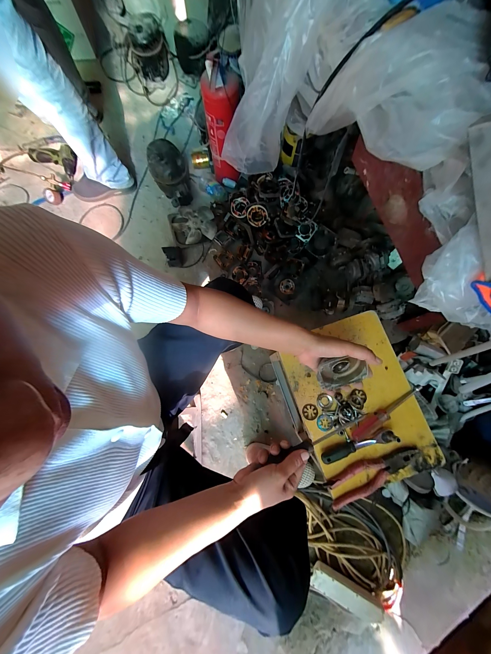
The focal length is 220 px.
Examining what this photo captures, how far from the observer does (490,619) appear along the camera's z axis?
62.4 centimetres

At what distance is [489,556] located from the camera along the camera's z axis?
0.794 meters

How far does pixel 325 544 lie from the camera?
0.758 m

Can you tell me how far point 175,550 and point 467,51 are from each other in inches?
28.13

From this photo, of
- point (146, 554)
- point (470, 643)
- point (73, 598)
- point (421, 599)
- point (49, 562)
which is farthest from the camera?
point (421, 599)

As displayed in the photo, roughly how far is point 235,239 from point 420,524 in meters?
1.193

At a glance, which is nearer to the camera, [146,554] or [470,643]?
[146,554]

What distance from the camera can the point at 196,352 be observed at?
474 millimetres

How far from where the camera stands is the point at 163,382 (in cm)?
49.2

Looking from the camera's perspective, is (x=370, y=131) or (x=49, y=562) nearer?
(x=49, y=562)

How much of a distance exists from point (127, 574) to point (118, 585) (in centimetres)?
1.3

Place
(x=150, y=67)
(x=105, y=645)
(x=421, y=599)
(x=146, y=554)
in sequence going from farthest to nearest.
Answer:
(x=150, y=67)
(x=421, y=599)
(x=105, y=645)
(x=146, y=554)

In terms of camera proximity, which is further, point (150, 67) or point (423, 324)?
point (150, 67)

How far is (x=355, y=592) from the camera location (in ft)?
2.342

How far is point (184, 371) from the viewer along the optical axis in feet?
1.609

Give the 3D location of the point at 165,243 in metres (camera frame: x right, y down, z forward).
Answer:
(-0.354, -0.370, 0.989)

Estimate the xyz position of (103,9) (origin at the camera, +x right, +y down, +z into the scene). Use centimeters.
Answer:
(-66.6, -149.1, 104.8)

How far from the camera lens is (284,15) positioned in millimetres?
378

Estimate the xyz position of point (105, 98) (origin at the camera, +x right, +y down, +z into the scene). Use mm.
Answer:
(-681, -1112, 1084)

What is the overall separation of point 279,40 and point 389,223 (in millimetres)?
378

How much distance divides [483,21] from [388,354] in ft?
1.591

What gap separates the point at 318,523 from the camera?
2.484 ft

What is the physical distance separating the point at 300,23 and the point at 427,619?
5.448 ft
